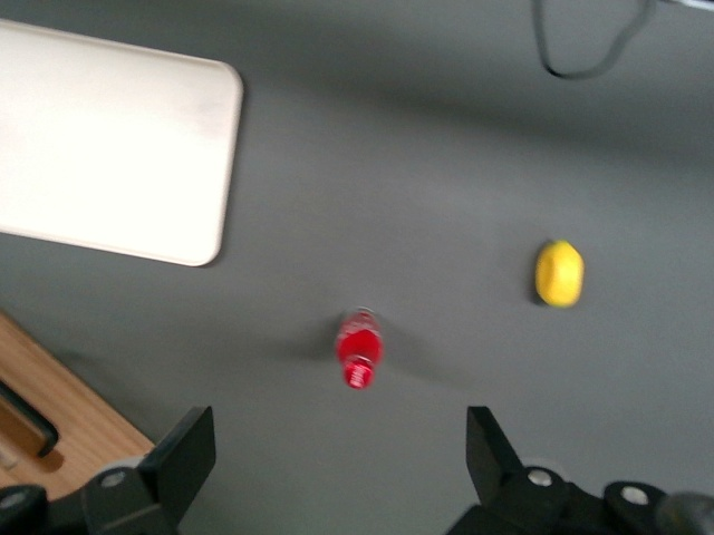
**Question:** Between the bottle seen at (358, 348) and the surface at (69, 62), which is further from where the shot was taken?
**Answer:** It's the surface at (69, 62).

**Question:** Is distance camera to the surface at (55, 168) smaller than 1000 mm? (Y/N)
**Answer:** Y

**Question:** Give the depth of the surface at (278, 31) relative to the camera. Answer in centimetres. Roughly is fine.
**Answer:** 55 cm or so.

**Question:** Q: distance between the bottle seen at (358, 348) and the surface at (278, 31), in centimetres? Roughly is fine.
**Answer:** They're about 41 cm apart.

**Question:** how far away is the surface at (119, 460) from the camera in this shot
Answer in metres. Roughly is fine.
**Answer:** It's about 0.56 m away.

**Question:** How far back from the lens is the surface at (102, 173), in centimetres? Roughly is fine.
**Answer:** Maybe 57 cm.

